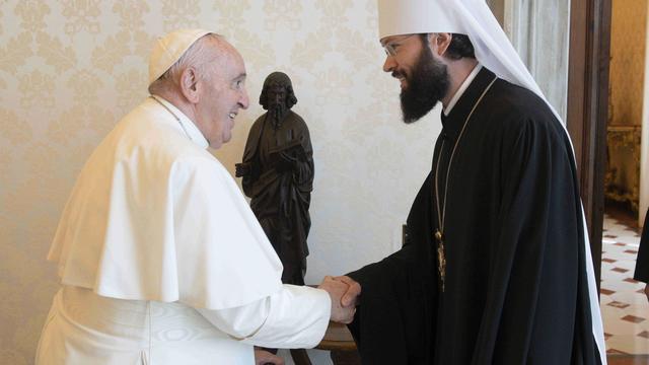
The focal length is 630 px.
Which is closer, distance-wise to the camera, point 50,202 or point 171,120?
point 171,120

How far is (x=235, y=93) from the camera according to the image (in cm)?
193

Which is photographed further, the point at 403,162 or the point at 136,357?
the point at 403,162

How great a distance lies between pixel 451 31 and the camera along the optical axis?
1.95 metres

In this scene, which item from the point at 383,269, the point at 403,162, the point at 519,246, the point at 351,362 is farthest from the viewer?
the point at 403,162

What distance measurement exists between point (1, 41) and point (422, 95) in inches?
119

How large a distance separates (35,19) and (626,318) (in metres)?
4.58

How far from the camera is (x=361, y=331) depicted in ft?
7.65

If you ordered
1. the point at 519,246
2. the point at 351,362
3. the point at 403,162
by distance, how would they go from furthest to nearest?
the point at 403,162 → the point at 351,362 → the point at 519,246

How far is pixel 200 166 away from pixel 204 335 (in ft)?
1.63

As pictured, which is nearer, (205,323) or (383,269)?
(205,323)

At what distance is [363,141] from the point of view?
3.94 m

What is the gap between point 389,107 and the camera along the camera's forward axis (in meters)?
3.91

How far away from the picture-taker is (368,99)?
3910mm

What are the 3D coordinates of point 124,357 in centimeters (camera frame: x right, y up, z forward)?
(-55, -48, 173)

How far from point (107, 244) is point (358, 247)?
99.1 inches

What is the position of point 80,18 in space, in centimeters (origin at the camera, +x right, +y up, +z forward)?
(-149, 100, 388)

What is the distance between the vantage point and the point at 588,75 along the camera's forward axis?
3.17 m

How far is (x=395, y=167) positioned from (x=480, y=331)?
2353mm

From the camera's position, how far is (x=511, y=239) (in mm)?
1595

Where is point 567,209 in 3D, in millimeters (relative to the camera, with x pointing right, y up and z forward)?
(620, -69, 1622)

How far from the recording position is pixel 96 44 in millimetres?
3891

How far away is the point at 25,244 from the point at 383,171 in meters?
2.33
